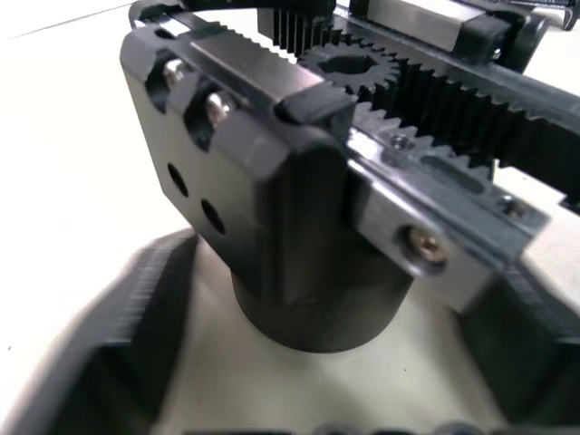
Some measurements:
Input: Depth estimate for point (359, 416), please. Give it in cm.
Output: 8
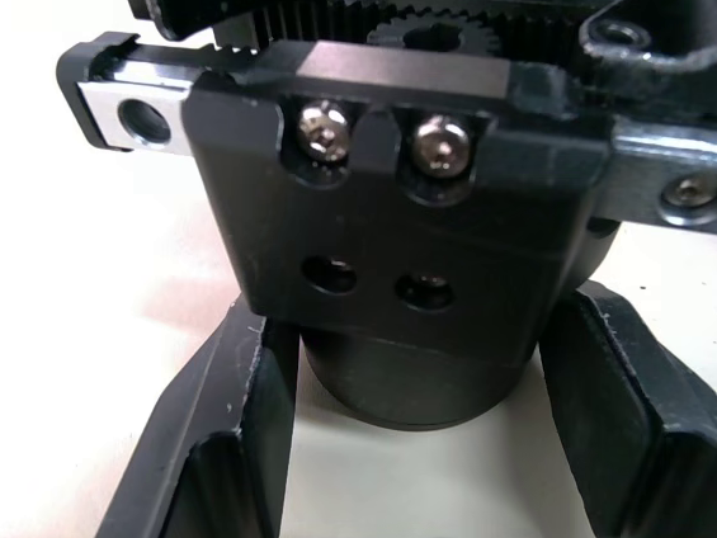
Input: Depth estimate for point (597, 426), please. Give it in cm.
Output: 7
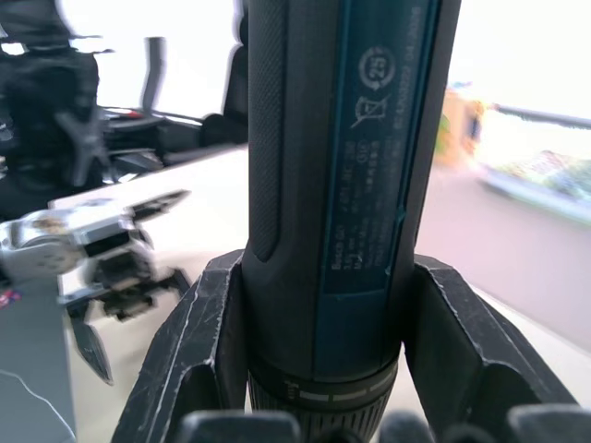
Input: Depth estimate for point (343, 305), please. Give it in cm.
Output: 7
